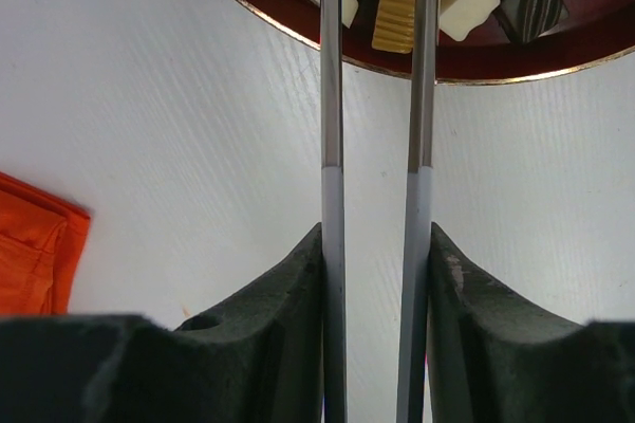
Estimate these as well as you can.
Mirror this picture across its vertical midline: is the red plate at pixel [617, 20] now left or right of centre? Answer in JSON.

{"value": "left"}

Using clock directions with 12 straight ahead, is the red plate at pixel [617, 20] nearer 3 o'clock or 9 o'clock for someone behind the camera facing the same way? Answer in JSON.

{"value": "3 o'clock"}

